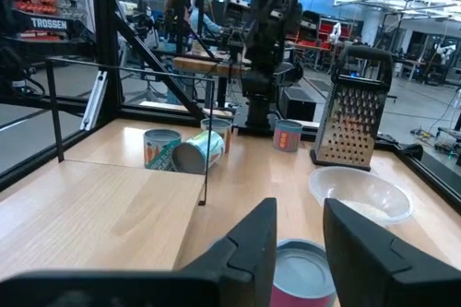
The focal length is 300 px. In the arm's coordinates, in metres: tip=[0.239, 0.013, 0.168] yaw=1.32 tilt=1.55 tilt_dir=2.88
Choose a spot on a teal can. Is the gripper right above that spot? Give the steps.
Teal can: pixel (189, 153)
Spot straight below the gripper: below the image
Gap right in the image: about -0.131 m
Gap up in the image: about 0.374 m
Image right, in the arm's axes = (cos(yaw), sin(yaw)) = (cos(1.32), sin(1.32)) = (0.248, 0.969)
Image up, in the arm's axes = (-sin(yaw), cos(yaw)) = (-0.969, 0.248)
Move = gap right * image right + gap up * image up = -0.131 * (0.248, 0.969) + 0.374 * (-0.969, 0.248) = (-0.395, -0.034) m
Target = tip + move = (0.239, 0.013) + (-0.395, -0.034) = (-0.156, -0.021) m
Length of the move = sqrt((-0.395)^2 + (-0.034)^2) = 0.396 m
Lined up (within 0.02 m)? 0.396 >= 0.02, so no
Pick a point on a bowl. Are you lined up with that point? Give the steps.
Bowl: pixel (369, 194)
Spot straight below the gripper: below the image
Gap right in the image: about 0.181 m
Gap up in the image: about 0.358 m
Image right, in the arm's axes = (cos(yaw), sin(yaw)) = (cos(1.32), sin(1.32)) = (0.248, 0.969)
Image up, in the arm's axes = (-sin(yaw), cos(yaw)) = (-0.969, 0.248)
Move = gap right * image right + gap up * image up = 0.181 * (0.248, 0.969) + 0.358 * (-0.969, 0.248) = (-0.302, 0.264) m
Target = tip + move = (0.239, 0.013) + (-0.302, 0.264) = (-0.063, 0.277) m
Length of the move = sqrt((-0.302)^2 + 0.264^2) = 0.401 m
Lined up (within 0.02 m)? 0.401 >= 0.02, so no
